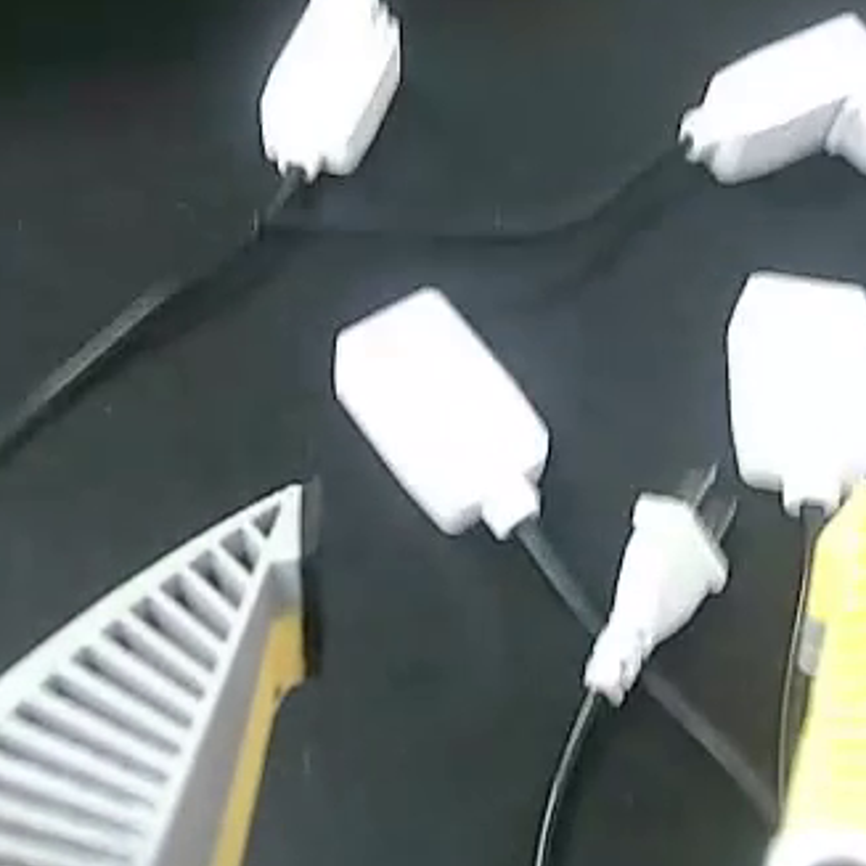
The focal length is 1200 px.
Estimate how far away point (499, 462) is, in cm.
26.2
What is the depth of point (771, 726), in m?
0.24
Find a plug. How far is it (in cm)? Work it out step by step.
Position in the image: (329, 91)
Endpoints: (292, 32), (399, 71)
Size in the image = √((399 − 292)² + (71 − 32)²) = 114 px
True size ≈ 3.3 cm
Depth = focal length × true size / size in the image = 1200 × 3.3 / 114 = 34.7 cm
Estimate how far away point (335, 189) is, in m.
0.33
